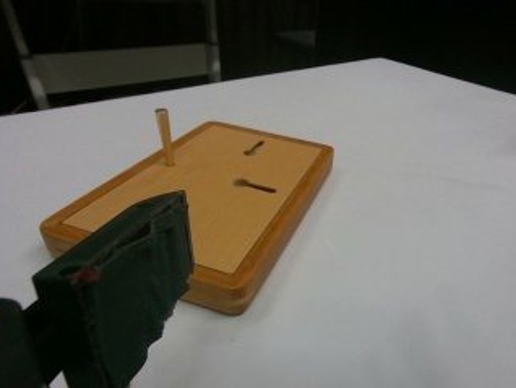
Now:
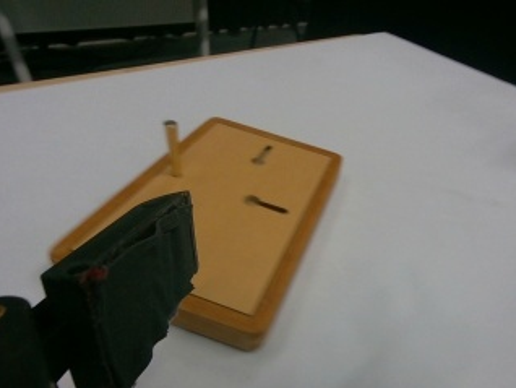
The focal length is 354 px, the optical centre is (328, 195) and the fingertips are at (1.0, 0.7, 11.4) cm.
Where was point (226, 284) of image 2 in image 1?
[210, 250]
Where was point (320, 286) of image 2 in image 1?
[310, 260]
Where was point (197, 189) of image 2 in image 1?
[188, 175]
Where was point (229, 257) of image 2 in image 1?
[215, 228]
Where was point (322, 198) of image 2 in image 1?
[311, 181]
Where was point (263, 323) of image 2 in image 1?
[244, 282]
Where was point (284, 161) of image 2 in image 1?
[276, 152]
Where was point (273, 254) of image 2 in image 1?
[259, 225]
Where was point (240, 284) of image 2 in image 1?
[225, 250]
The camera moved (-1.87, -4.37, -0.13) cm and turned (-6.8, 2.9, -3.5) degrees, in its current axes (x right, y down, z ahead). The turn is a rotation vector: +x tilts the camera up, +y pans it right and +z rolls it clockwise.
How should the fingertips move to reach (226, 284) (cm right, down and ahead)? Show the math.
In image 1: (210, 250)
Lens distortion: small
Without the rotation = (210, 250) rotated by (6.8, -2.9, 3.5) degrees = (189, 200)
Disparity in y = 200 - 284 = -84 px
Pixels from centre = 200 - 195 = 5 px
Depth = (focal length * move down - pixels from centre * move ahead) / disparity = (354 * (-4.37) - 5 * (-0.13)) / (-84) = (-1546.98 - (-0.65)) / (-84) = -1546.33 / (-84) = 18.4 cm
Right of the camera = (x - centre x) * depth / focal length = (226 - 328) * 18.4 / 354 = -5.3 cm
Down from the camera = (y - centre y) * depth / focal length = (284 - 195) * 18.4 / 354 = 4.6 cm
From the fingertips = (right, down, depth) - fingertips = (-5.3, 4.6, 18.4) - (1.0, 0.7, 11.4) = (-6.3, 3.9, 7.0) cm
If I closed now, would that point be between the fingertips? no
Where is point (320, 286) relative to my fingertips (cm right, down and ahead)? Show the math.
In image 1: (310, 260)
Lens distortion: small
Without the rotation = (310, 260) rotated by (6.8, -2.9, 3.5) degrees = (290, 216)
Disparity in y = 216 - 286 = -70 px
Pixels from centre = 216 - 195 = 21 px
Depth = (focal length * move down - pixels from centre * move ahead) / disparity = (354 * (-4.37) - 21 * (-0.13)) / (-70) = (-1546.98 - (-2.73)) / (-70) = -1544.25 / (-70) = 22.1 cm
Right of the camera = (x - centre x) * depth / focal length = (320 - 328) * 22.1 / 354 = -0.5 cm
Down from the camera = (y - centre y) * depth / focal length = (286 - 195) * 22.1 / 354 = 5.7 cm
From the fingertips = (right, down, depth) - fingertips = (-0.5, 5.7, 22.1) - (1.0, 0.7, 11.4) = (-1.5, 5.0, 10.7) cm
If I closed now, would that point be between the fingertips? no
